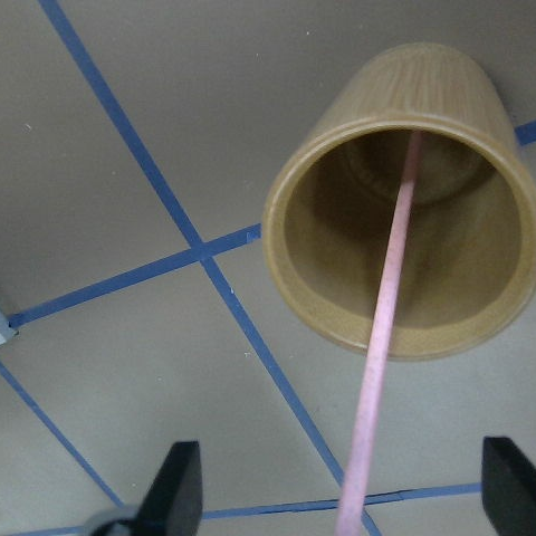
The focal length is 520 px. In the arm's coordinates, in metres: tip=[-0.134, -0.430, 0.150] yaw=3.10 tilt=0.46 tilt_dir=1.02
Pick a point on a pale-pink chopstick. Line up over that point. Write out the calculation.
Pale-pink chopstick: at (371, 391)
Where the gripper would land: (384, 247)
Offset right in the picture ~ 0.007 m (measured parallel to the ground, though from here the point appears left of the landing spot)
Offset up in the picture ~ 0.021 m (measured parallel to the ground, though from here the point appears below the landing spot)
Picture right, in the arm's axes = (cos(yaw), sin(yaw)) = (cos(3.10), sin(3.10)) = (-0.999, 0.042)
Picture up, in the arm's axes = (-sin(yaw), cos(yaw)) = (-0.042, -0.999)
Move = offset right * picture right + offset up * picture up = 0.007 * (-0.999, 0.042) + 0.021 * (-0.042, -0.999) = (-0.008, -0.021) m
Target = tip + move = (-0.134, -0.430) + (-0.008, -0.021) = (-0.142, -0.451) m
Length of the move = sqrt((-0.008)**2 + (-0.021)**2) = 0.022 m
Lined up before the move (within 0.02 m)? 0.022 >= 0.02, so no
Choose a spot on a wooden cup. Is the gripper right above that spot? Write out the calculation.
Wooden cup: at (475, 256)
Where the gripper would land: (384, 247)
Offset right in the picture ~ 0.038 m
Offset up in the picture ~ 0.041 m
Picture right, in the arm's axes = (cos(yaw), sin(yaw)) = (cos(3.10), sin(3.10)) = (-0.999, 0.042)
Picture up, in the arm's axes = (-sin(yaw), cos(yaw)) = (-0.042, -0.999)
Move = offset right * picture right + offset up * picture up = 0.038 * (-0.999, 0.042) + 0.041 * (-0.042, -0.999) = (-0.040, -0.039) m
Target = tip + move = (-0.134, -0.430) + (-0.040, -0.039) = (-0.174, -0.469) m
Length of the move = sqrt((-0.040)**2 + (-0.039)**2) = 0.056 m
Lined up (within 0.02 m)? 0.056 >= 0.02, so no
